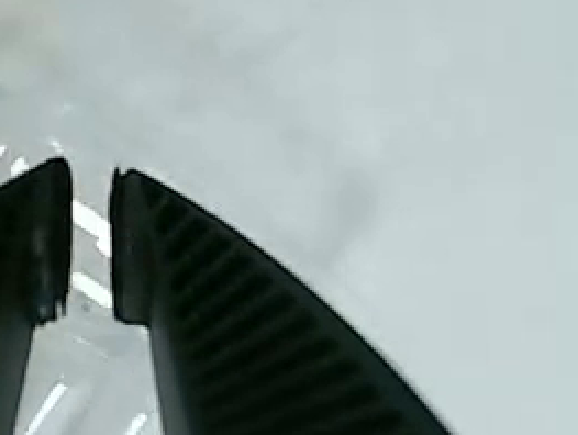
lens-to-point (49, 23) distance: 18.1 cm.
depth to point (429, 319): 26.3 cm.
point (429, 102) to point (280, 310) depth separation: 12.0 cm.
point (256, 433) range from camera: 9.7 cm.
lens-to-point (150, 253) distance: 12.7 cm.
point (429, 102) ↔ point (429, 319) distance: 5.9 cm.
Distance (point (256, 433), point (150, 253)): 3.7 cm.
